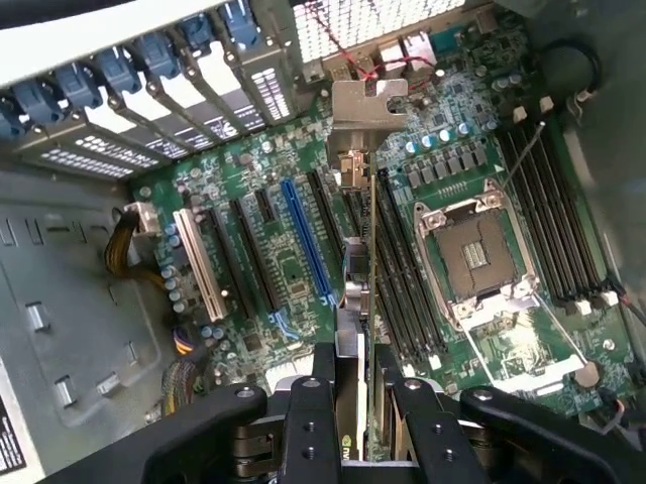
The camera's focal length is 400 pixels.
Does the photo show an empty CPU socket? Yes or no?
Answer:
yes
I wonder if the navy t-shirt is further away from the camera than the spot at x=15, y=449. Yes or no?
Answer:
I don't see the navy t-shirt anywhere in the frame.
